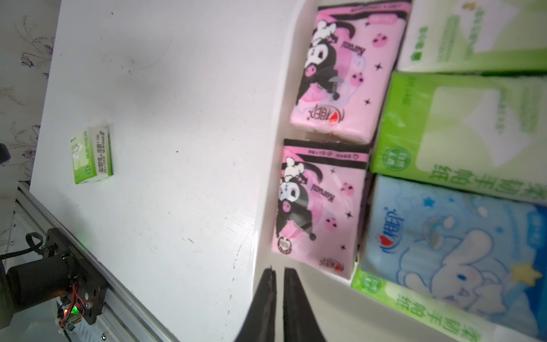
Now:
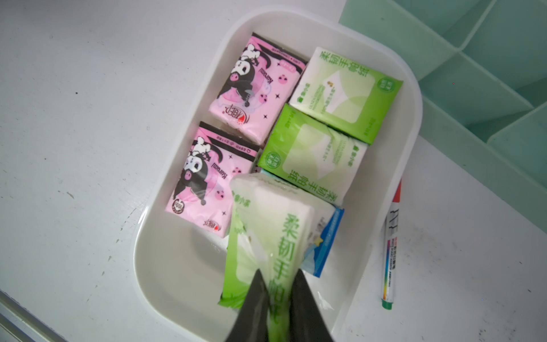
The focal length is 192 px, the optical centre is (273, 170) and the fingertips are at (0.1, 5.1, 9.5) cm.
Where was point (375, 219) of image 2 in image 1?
out of view
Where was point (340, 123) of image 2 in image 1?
[512, 60]
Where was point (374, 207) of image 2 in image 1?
out of view
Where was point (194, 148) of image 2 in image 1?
[285, 172]
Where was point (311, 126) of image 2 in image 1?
[451, 87]
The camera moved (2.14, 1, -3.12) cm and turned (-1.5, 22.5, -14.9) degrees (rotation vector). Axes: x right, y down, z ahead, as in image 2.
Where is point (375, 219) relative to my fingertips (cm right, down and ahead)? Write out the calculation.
Same point in image 1: out of view, so can't triangulate
Estimated depth: about 14.0 cm
Right of the camera: about 7.5 cm
Down from the camera: about 3.3 cm
Offset = (right, down, depth) - fingertips = (7.5, 3.3, 14.0) - (0.1, 5.1, 9.5) = (7.4, -1.8, 4.5) cm
If I closed now, would that point be between the fingertips? no
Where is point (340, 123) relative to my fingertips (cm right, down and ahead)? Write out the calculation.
Same point in image 1: (512, 60)
Lens distortion: small
Without the rotation = (512, 60) rotated by (1.5, -22.5, 14.9) degrees = (393, 126)
Disparity in x = 393 - 340 = 53 px
Pixels from centre = 393 - 273 = 120 px
Depth = (focal length * move right - pixels from centre * move ahead) / disparity = (192 * 2.14 - 120 * (-3.12)) / 53 = (410.88 - (-374.4)) / 53 = 785.28 / 53 = 14.8 cm
Right of the camera: about 5.2 cm
Down from the camera: about -3.3 cm
Offset = (right, down, depth) - fingertips = (5.2, -3.3, 14.8) - (0.1, 5.1, 9.5) = (5.1, -8.4, 5.3) cm
If I closed now, would that point be between the fingertips? no
